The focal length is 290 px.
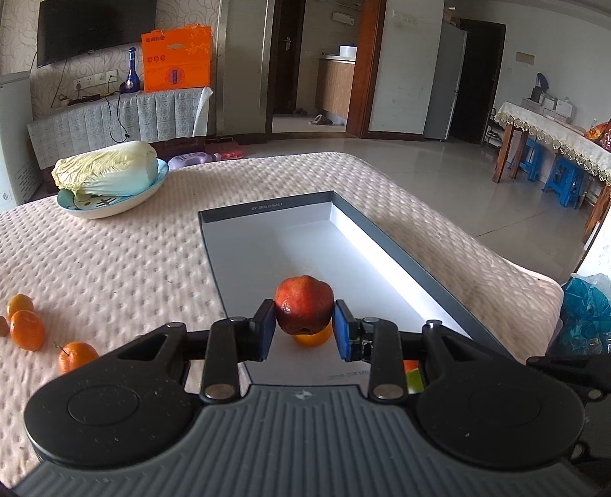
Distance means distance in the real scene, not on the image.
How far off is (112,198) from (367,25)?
2.652 meters

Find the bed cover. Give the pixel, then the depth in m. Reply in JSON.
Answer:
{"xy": [114, 268], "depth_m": 0.268}

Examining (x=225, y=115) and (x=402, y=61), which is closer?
(x=225, y=115)

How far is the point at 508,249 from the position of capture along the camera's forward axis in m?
1.307

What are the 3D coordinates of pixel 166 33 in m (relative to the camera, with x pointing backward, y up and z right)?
(-1.112, 1.125, -0.753)

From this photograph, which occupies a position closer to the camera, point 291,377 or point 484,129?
point 291,377

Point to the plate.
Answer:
(126,199)

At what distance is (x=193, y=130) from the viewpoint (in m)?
1.550

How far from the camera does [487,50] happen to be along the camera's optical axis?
2676 mm

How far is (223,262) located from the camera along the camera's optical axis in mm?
288

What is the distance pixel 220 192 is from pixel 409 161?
218.1 centimetres

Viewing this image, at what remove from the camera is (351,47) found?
2587 mm

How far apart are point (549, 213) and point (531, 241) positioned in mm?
880

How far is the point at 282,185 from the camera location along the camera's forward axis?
0.461m

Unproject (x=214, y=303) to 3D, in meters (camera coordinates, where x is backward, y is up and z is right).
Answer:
(-0.249, -0.058, -0.083)

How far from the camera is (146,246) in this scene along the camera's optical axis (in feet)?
0.997

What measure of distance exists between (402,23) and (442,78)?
870mm

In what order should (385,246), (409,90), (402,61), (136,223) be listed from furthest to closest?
(409,90)
(402,61)
(136,223)
(385,246)

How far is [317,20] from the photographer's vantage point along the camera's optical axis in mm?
2737
